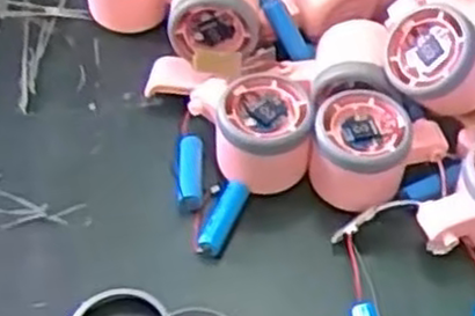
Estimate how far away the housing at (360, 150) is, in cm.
51.1
